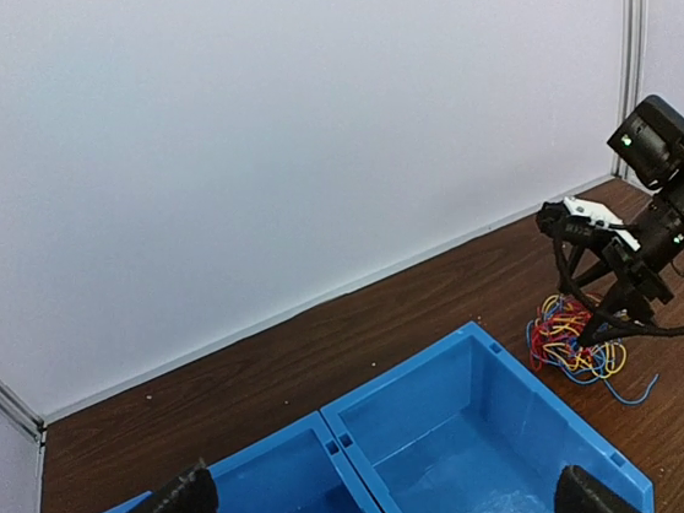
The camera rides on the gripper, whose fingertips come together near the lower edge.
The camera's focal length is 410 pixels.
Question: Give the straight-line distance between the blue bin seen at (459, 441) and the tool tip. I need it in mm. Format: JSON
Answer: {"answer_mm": 318}

